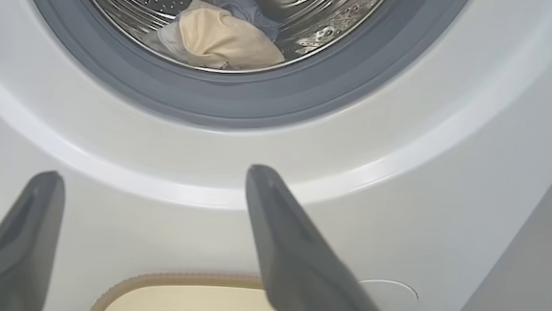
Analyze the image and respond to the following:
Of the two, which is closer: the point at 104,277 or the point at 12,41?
the point at 12,41

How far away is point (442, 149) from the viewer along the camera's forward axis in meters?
0.426

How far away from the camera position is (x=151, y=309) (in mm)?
474

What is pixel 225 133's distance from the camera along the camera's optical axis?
41.2 cm

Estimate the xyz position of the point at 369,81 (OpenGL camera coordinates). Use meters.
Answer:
(0.073, 0.060, -0.395)

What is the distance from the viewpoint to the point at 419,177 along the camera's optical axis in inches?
17.27

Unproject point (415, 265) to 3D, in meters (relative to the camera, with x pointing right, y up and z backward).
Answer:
(0.131, -0.106, -0.496)

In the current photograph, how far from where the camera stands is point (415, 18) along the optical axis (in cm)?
36.7

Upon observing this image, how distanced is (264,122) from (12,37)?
0.221 metres

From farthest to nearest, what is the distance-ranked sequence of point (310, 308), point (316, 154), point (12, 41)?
1. point (316, 154)
2. point (12, 41)
3. point (310, 308)

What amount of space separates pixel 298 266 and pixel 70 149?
1.192 ft

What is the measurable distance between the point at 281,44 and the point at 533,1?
206mm

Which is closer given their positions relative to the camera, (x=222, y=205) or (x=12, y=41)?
(x=12, y=41)

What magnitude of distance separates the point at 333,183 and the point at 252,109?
102mm

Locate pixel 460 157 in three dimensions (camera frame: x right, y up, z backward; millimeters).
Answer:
(150, -1, -428)

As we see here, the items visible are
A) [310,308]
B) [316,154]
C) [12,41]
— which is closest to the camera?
[310,308]

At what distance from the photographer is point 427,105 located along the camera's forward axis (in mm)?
405

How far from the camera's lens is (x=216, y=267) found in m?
0.485

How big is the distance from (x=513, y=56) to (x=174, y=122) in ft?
0.870

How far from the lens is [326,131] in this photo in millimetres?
417

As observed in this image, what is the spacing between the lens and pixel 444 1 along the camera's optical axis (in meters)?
0.358

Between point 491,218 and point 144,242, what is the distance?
319 mm

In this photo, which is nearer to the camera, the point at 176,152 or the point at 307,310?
the point at 307,310
